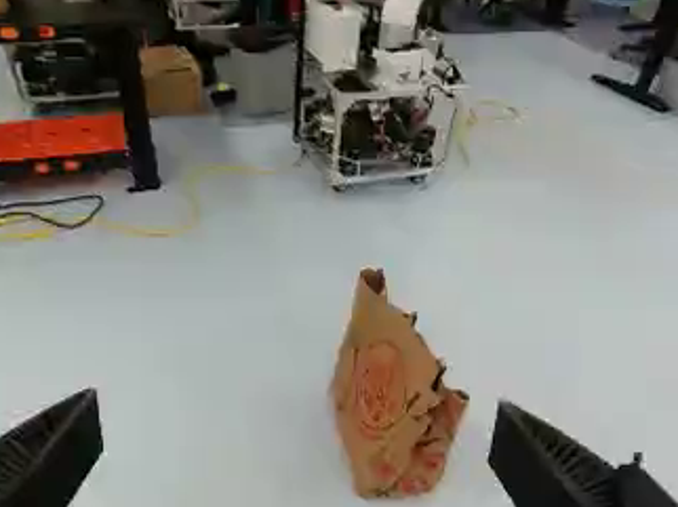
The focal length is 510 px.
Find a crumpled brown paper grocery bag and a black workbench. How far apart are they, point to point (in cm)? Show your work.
Crumpled brown paper grocery bag: pixel (396, 394), depth ≈ 101.0 cm
Black workbench: pixel (22, 26), depth ≈ 149.5 cm
Gap in the image plane ≈ 142.3 cm
Depth gap = 149.5 - 101.0 = 48.5 cm
Distance = √(gap in the image plane² + depth gap²) = √(142.3² + 48.5²) = 150.3 cm
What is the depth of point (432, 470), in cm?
102.7
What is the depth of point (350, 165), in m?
2.019
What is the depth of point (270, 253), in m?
1.735
